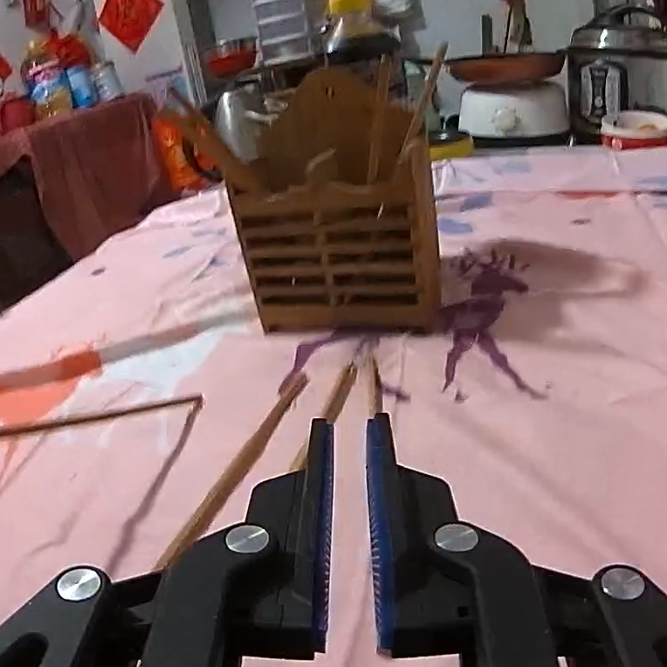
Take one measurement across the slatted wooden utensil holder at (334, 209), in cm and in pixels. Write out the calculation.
True size ≈ 20.6 cm
Opposite edges: (316, 71), (346, 329)
Size in the image = sqrt((346 - 316)^2 + (329 - 71)^2) = 260 px
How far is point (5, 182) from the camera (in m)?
1.80
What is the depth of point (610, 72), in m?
0.85
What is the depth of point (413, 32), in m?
2.38
